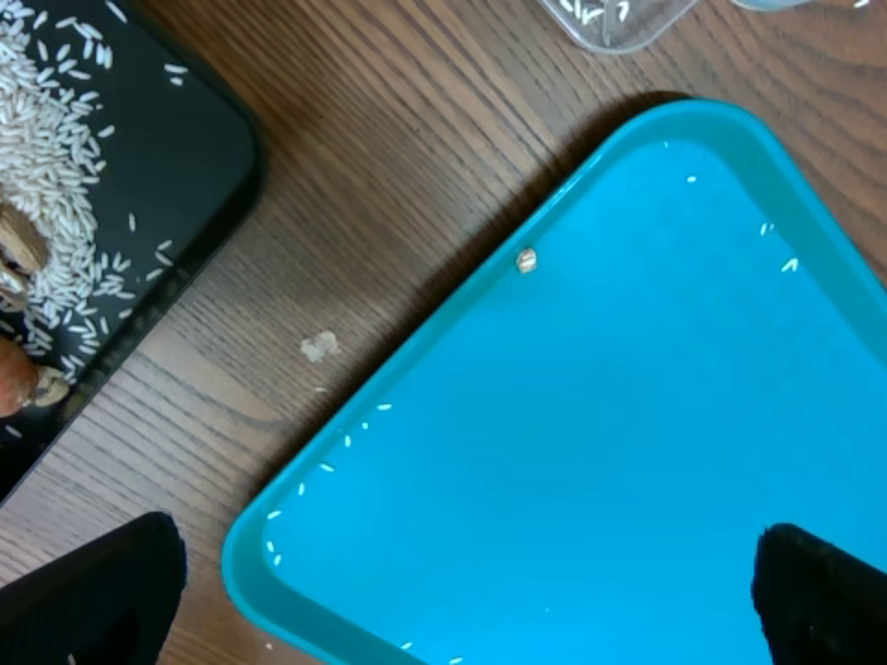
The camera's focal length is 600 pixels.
- TCP to the black tray located at <183, 174>, side/vertical/depth components?
- 101 mm left, 30 mm up and 144 mm forward, gripper frame.
- If the gripper were to line up with the teal tray located at <656, 396>, would it shift left or right?
- Hmm, right.
- how far ahead along the gripper direction is the teal tray located at <656, 396>
- Roughly 167 mm.
